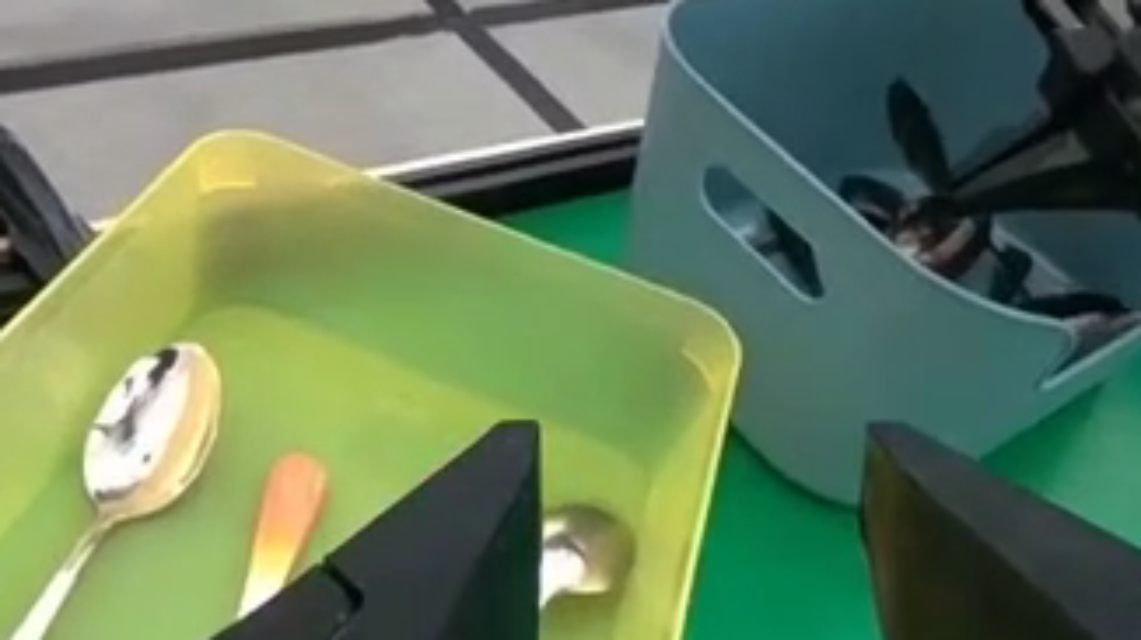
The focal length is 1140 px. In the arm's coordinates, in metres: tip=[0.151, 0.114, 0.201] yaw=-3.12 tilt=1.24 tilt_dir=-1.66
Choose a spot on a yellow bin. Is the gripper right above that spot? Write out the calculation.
Yellow bin: pixel (344, 386)
Where the gripper would land: below the picture
Offset right in the picture ≈ -0.037 m
Offset up in the picture ≈ 0.201 m
Picture right, in the arm's axes = (cos(yaw), sin(yaw)) = (cos(-3.12), sin(-3.12)) = (-1.000, -0.022)
Picture up, in the arm's axes = (-sin(yaw), cos(yaw)) = (0.022, -1.000)
Move = offset right · picture right + offset up · picture up = -0.037 · (-1.000, -0.022) + 0.201 · (0.022, -1.000) = (0.041, -0.200) m
Goal = tip + move = (0.151, 0.114) + (0.041, -0.200) = (0.192, -0.086) m
Distance to move = √(0.041² + (-0.200)²) = 0.204 m
Lined up (within 0.02 m)? 0.204 ≥ 0.02, so no
